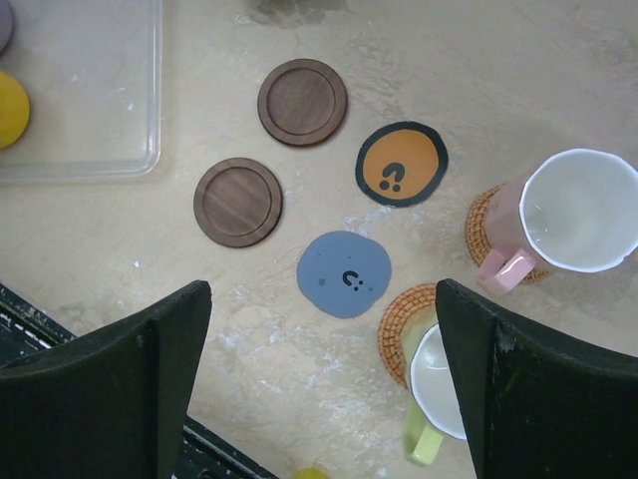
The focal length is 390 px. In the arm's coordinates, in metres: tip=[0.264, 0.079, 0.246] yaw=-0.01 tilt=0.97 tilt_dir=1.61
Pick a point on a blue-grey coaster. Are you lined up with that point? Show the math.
Blue-grey coaster: pixel (344, 268)
Spot straight below the gripper: (343, 279)
Gap right in the picture ≈ 0.001 m
Gap up in the picture ≈ 0.010 m
Picture right, in the arm's axes = (cos(yaw), sin(yaw)) = (cos(-0.01), sin(-0.01)) = (1.000, -0.010)
Picture up, in the arm's axes = (-sin(yaw), cos(yaw)) = (0.010, 1.000)
Move = gap right × picture right + gap up × picture up = 0.001 × (1.000, -0.010) + 0.010 × (0.010, 1.000) = (0.001, 0.010) m
New position = tip + move = (0.264, 0.079) + (0.001, 0.010) = (0.265, 0.089) m
Distance to move = √(0.001² + 0.010²) = 0.010 m
Lined up (within 0.02 m)? 0.010 < 0.02, so yes
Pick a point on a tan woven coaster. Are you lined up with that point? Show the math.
Tan woven coaster: pixel (417, 298)
Spot straight below the gripper: (343, 279)
Gap right in the picture ≈ 0.070 m
Gap up in the picture ≈ -0.018 m
Picture right, in the arm's axes = (cos(yaw), sin(yaw)) = (cos(-0.01), sin(-0.01)) = (1.000, -0.010)
Picture up, in the arm's axes = (-sin(yaw), cos(yaw)) = (0.010, 1.000)
Move = gap right × picture right + gap up × picture up = 0.070 × (1.000, -0.010) + (-0.018) × (0.010, 1.000) = (0.070, -0.019) m
New position = tip + move = (0.264, 0.079) + (0.070, -0.019) = (0.334, 0.060) m
Distance to move = √(0.070² + (-0.019)²) = 0.073 m
Lined up (within 0.02 m)? 0.073 ≥ 0.02, so no
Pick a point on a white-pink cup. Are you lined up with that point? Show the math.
White-pink cup: pixel (565, 217)
Spot straight below the gripper: (343, 279)
Gap right in the picture ≈ 0.190 m
Gap up in the picture ≈ 0.052 m
Picture right, in the arm's axes = (cos(yaw), sin(yaw)) = (cos(-0.01), sin(-0.01)) = (1.000, -0.010)
Picture up, in the arm's axes = (-sin(yaw), cos(yaw)) = (0.010, 1.000)
Move = gap right × picture right + gap up × picture up = 0.190 × (1.000, -0.010) + 0.052 × (0.010, 1.000) = (0.191, 0.050) m
New position = tip + move = (0.264, 0.079) + (0.191, 0.050) = (0.455, 0.129) m
Distance to move = √(0.191² + 0.050²) = 0.197 m
Lined up (within 0.02 m)? 0.197 ≥ 0.02, so no
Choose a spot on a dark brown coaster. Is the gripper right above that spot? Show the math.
Dark brown coaster: pixel (302, 102)
Spot straight below the gripper: (343, 279)
Gap right in the picture ≈ -0.039 m
Gap up in the picture ≈ 0.176 m
Picture right, in the arm's axes = (cos(yaw), sin(yaw)) = (cos(-0.01), sin(-0.01)) = (1.000, -0.010)
Picture up, in the arm's axes = (-sin(yaw), cos(yaw)) = (0.010, 1.000)
Move = gap right × picture right + gap up × picture up = -0.039 × (1.000, -0.010) + 0.176 × (0.010, 1.000) = (-0.037, 0.176) m
New position = tip + move = (0.264, 0.079) + (-0.037, 0.176) = (0.227, 0.255) m
Distance to move = √((-0.037)² + 0.176²) = 0.180 m
Lined up (within 0.02 m)? 0.180 ≥ 0.02, so no
